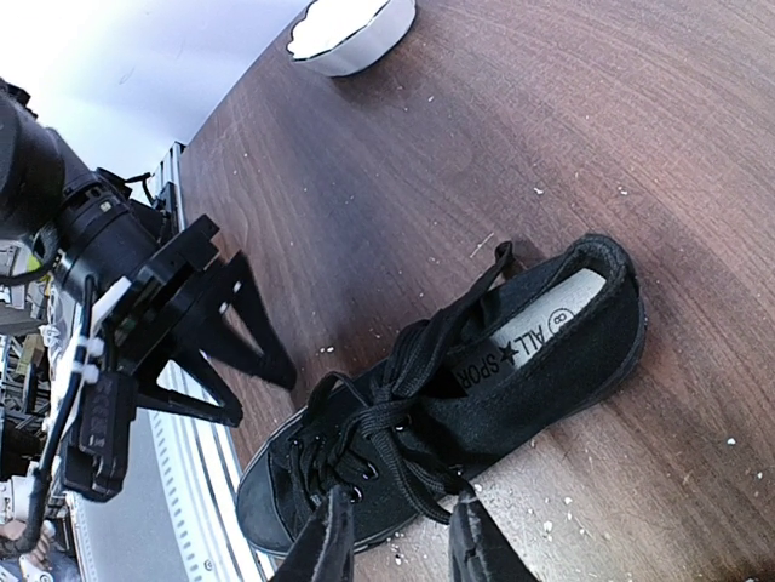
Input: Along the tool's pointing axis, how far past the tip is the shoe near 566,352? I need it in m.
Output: Along where the gripper points, the separation between its tips and the shoe near 566,352 is 0.047 m.
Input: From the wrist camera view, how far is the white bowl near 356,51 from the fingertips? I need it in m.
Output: The Euclidean distance from the gripper fingertips to the white bowl near 356,51 is 0.342 m.
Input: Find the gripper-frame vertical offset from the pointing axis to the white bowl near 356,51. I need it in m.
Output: For the arm to point straight at the white bowl near 356,51, its up/down shift in the gripper's frame is 0.148 m up.
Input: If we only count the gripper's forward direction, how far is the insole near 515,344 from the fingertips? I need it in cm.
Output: The forward offset of the insole near 515,344 from the gripper's fingertips along the gripper's pointing direction is 6.5 cm.
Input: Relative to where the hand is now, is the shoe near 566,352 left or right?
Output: Relative to my fingers, the shoe near 566,352 is on my right.
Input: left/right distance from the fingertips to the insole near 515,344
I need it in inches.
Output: The side offset from the fingertips to the insole near 515,344 works out to 1.7 in right.
